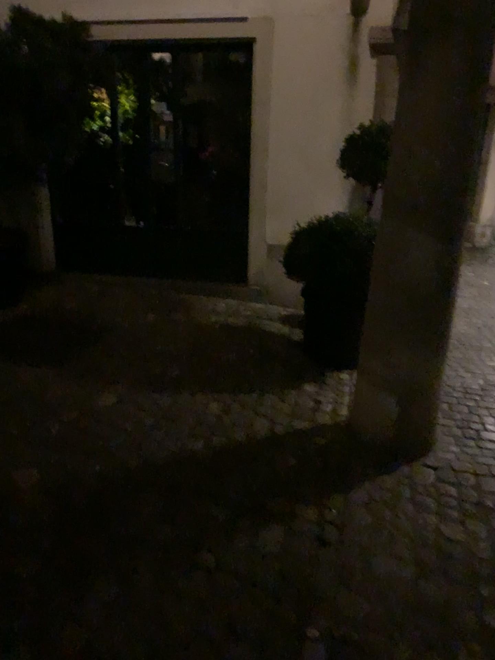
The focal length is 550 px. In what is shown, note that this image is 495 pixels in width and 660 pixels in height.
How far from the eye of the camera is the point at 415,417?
8.43ft

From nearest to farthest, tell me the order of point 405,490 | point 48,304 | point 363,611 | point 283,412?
point 363,611, point 405,490, point 283,412, point 48,304

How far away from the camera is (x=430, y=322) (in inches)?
95.3

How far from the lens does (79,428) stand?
2.71 meters

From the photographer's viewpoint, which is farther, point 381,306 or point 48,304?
point 48,304

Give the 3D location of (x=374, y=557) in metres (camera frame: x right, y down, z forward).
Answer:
(0.47, 0.86, 2.01)

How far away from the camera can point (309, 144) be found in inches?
169

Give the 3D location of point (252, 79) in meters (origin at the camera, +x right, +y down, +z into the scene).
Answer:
(0.05, -1.88, 4.25)

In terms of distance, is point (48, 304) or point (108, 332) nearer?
point (108, 332)

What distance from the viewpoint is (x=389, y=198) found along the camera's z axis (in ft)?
7.78

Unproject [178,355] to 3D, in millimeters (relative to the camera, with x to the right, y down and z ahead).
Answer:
(-452, 218, 3619)

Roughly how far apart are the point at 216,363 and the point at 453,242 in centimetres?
172

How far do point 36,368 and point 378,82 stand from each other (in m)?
3.13

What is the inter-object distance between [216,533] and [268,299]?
2.87 meters

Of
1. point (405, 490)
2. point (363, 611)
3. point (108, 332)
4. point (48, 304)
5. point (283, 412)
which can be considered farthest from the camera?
point (48, 304)

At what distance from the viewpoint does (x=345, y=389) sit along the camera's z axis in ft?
11.0

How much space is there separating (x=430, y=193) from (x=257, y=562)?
62.8 inches

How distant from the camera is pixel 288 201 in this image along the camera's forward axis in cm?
446

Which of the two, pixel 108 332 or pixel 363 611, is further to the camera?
pixel 108 332

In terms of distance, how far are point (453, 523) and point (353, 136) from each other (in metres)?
2.66

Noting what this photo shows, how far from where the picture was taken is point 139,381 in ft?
10.6

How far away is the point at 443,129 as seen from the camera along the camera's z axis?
7.23 feet

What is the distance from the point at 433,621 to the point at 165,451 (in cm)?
131
